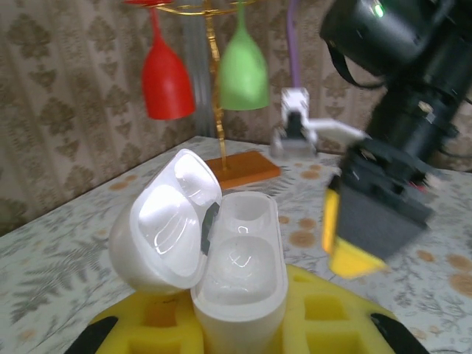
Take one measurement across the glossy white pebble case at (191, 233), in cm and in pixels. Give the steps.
Real span ≈ 3.9 cm
Endpoints: (141, 192), (284, 310)
Span in pixels = √((284 - 141)² + (310 - 192)²) = 185 px
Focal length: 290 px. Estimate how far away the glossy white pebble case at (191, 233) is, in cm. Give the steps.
Distance from the camera = focal length × real span / span in pixels = 290 × 3.9 / 185 = 6.1 cm
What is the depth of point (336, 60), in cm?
22.6
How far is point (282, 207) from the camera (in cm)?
51.0
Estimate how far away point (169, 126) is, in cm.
81.5
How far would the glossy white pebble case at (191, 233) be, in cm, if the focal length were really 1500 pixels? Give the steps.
Distance from the camera = focal length × real span / span in pixels = 1500 × 3.9 / 185 = 31.6 cm
